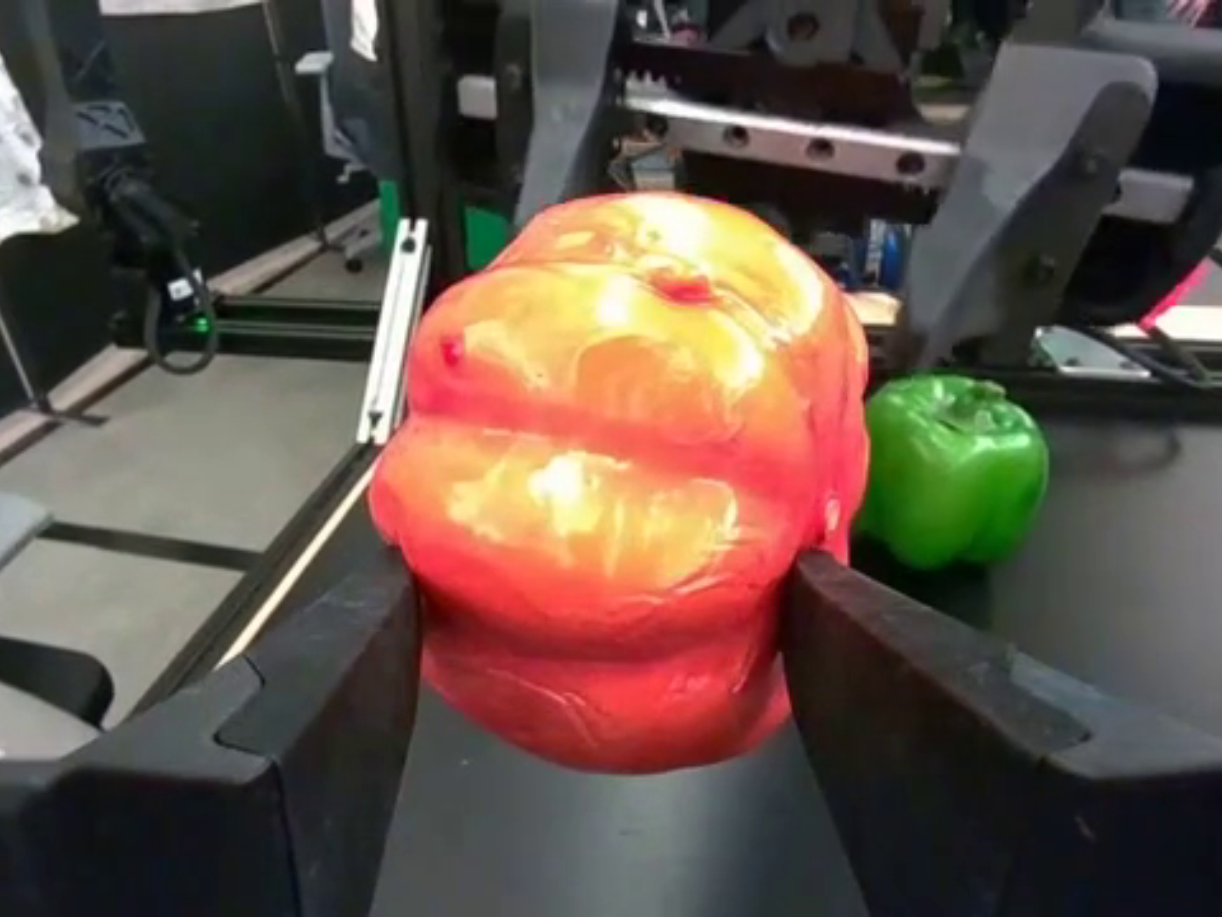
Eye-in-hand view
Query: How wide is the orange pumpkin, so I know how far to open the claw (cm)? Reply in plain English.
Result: Just about 6.1 centimeters.
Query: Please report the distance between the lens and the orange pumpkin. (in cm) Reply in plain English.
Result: About 9.5 centimeters from the camera.
